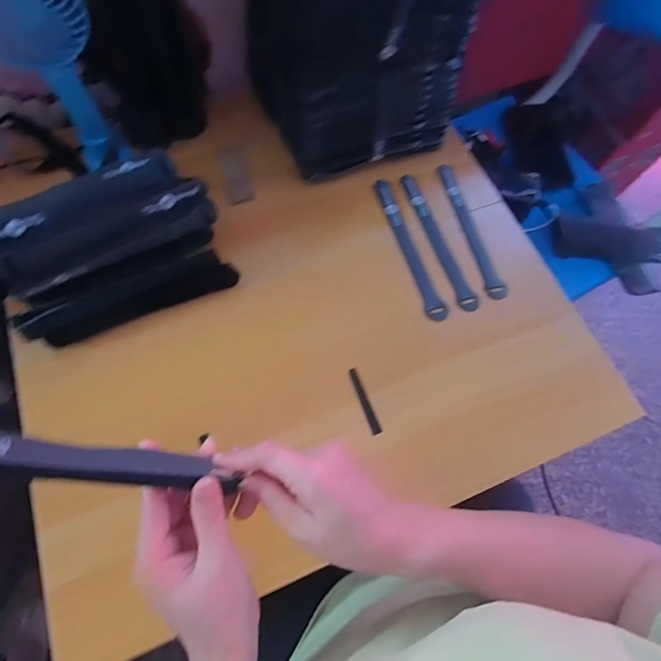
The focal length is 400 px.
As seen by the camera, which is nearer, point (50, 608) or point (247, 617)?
point (247, 617)

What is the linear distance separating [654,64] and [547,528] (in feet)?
3.653

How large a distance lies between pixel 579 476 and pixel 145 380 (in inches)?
38.75

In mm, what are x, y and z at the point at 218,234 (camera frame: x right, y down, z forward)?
(-138, -118, 491)

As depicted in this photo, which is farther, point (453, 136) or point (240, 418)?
point (453, 136)

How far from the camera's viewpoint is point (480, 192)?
53.3cm

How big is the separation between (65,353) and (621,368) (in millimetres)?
1303

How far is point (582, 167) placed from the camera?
0.691 metres

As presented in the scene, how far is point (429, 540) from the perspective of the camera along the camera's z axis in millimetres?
300

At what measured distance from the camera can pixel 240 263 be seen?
0.493m

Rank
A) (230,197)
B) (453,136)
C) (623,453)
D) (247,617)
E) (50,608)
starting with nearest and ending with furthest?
1. (247,617)
2. (50,608)
3. (230,197)
4. (453,136)
5. (623,453)

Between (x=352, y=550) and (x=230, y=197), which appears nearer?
(x=352, y=550)

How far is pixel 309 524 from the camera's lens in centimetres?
25.2

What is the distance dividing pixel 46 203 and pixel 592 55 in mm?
1226

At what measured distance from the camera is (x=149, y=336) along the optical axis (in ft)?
1.463

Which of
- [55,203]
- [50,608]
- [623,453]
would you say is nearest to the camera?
[50,608]

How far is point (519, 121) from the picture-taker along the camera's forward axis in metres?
0.952

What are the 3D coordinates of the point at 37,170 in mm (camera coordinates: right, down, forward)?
(-382, -209, 519)

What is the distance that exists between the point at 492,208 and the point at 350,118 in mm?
211

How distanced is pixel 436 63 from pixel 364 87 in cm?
9.8

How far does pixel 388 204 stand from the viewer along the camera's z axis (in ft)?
1.691

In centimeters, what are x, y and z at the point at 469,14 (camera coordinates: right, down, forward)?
(15.8, -35.9, 45.2)

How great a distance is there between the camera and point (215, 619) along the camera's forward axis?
0.244 m
